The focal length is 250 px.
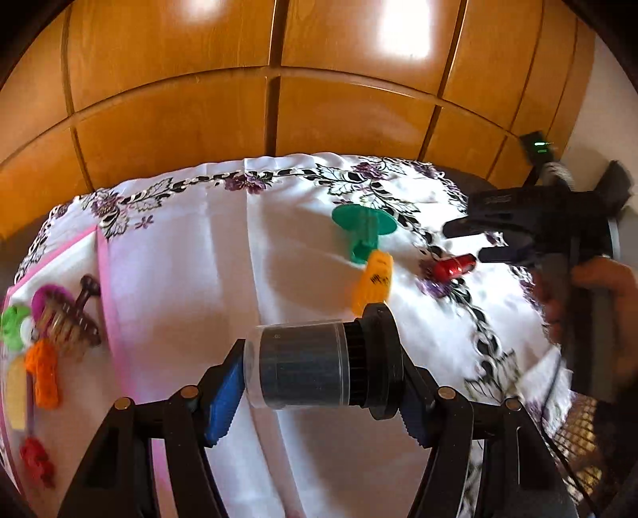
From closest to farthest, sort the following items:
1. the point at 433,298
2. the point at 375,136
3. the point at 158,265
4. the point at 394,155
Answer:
1. the point at 158,265
2. the point at 433,298
3. the point at 375,136
4. the point at 394,155

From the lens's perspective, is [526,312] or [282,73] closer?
[526,312]

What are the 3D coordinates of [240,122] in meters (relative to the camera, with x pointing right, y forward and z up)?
(-0.134, 0.349, 0.272)

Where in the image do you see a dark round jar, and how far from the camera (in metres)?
[307, 373], 0.093 metres

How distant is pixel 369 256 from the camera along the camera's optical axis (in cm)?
22.1

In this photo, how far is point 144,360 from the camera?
142 millimetres

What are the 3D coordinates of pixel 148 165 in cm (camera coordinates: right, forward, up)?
(-30.7, 33.2, 20.6)

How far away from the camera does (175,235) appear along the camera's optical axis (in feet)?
0.751

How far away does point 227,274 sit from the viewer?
208 mm

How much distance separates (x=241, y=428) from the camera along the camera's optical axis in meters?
0.130

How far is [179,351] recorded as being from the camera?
0.155 meters

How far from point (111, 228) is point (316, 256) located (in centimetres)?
26.3

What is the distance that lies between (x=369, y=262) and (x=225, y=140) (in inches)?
13.75

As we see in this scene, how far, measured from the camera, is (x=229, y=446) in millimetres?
120

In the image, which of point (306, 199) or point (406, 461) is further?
point (306, 199)

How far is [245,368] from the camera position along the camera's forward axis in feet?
0.310

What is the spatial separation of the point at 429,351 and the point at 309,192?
0.791 feet

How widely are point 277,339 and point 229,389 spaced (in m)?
0.030
